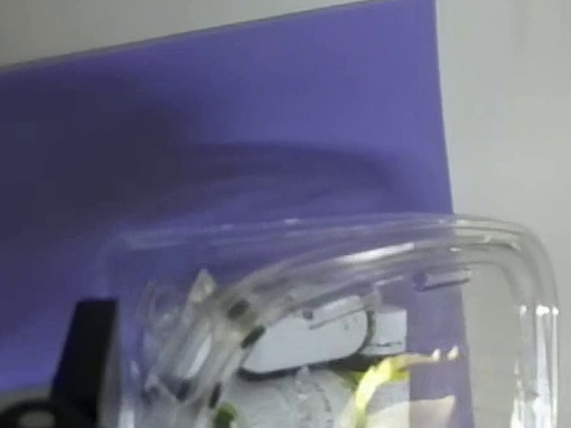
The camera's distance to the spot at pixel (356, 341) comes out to 28.3 centimeters.
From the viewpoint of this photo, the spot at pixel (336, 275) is 27.6 centimeters away.
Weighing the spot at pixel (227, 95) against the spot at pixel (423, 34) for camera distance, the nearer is the spot at pixel (227, 95).
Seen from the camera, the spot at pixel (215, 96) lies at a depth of 26.7 centimeters.
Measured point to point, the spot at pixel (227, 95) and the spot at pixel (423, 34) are 11.4 centimeters apart.
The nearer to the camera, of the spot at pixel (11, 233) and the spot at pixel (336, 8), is the spot at pixel (11, 233).
